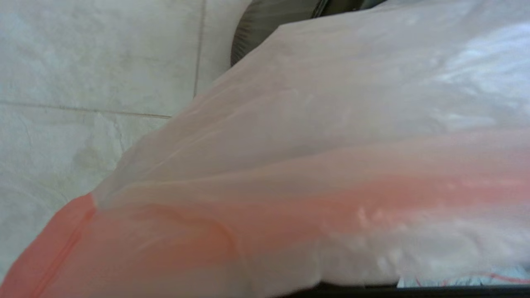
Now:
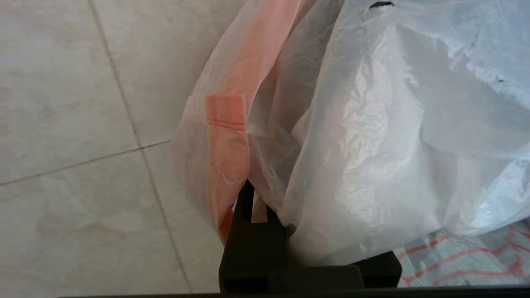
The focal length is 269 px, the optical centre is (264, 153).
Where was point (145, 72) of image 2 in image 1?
[225, 54]
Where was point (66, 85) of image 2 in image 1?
[152, 40]
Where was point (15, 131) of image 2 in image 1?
[93, 64]
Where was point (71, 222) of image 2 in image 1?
[105, 161]
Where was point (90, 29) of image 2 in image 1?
out of view
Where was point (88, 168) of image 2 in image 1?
[140, 120]
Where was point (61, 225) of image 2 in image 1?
[96, 161]
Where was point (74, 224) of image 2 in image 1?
[107, 164]
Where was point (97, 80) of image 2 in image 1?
[182, 45]
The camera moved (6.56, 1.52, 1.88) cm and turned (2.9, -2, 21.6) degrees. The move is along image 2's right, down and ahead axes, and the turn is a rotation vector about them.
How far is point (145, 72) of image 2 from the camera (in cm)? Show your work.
In image 1: (225, 54)
Lens distortion: small
With the camera's turn undone = (225, 54) rotated by (-2.9, 2, -21.6) degrees = (204, 88)
Shift in x = 204 - 145 = 59 px
Pixels from centre = 204 - 264 = -60 px
Depth = (focal length * move right - pixels from centre * move ahead) / shift = (269 * 6.56 - (-60) * 1.88) / 59 = (1764.64 - (-112.8)) / 59 = 1877.44 / 59 = 31.8 cm
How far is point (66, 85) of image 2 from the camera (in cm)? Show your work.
In image 1: (152, 40)
Lens distortion: small
With the camera's turn undone = (152, 40) rotated by (-2.9, 2, -21.6) degrees = (134, 103)
Shift in x = 134 - 66 = 68 px
Pixels from centre = 134 - 264 = -130 px
Depth = (focal length * move right - pixels from centre * move ahead) / shift = (269 * 6.56 - (-130) * 1.88) / 68 = (1764.64 - (-244.4)) / 68 = 2009.04 / 68 = 29.5 cm
